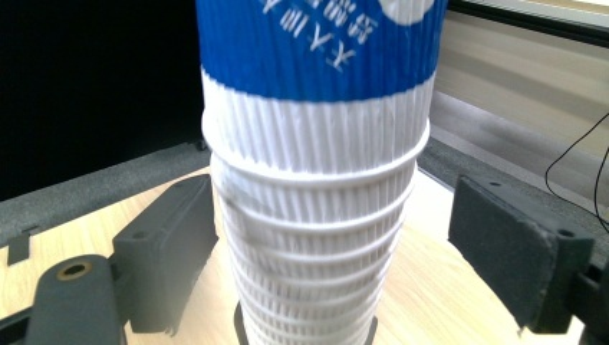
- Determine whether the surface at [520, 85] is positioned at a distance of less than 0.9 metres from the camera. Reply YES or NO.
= NO
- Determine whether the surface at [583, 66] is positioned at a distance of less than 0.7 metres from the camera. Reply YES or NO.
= NO
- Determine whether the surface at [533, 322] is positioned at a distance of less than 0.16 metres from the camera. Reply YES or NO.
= YES
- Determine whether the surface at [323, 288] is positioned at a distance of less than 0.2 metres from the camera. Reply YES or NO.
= YES
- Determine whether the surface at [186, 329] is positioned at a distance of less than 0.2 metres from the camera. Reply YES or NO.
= NO
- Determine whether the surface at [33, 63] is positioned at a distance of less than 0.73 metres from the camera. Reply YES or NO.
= NO
